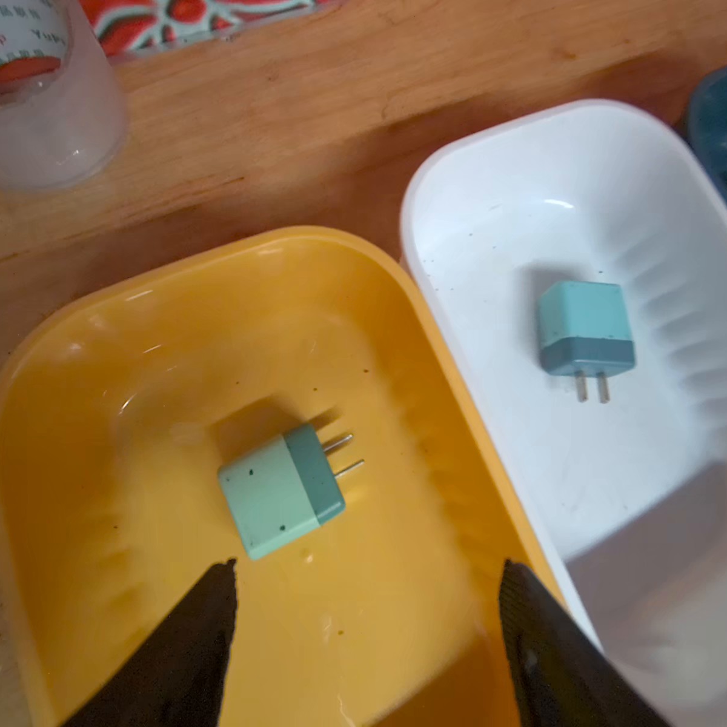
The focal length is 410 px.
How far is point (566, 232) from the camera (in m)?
0.258
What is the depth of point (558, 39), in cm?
30.3
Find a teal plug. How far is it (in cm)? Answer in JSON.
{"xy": [278, 486], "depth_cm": 17.5}
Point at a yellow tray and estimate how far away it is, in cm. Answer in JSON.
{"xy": [282, 329], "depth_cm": 21.7}
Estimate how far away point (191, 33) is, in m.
0.280
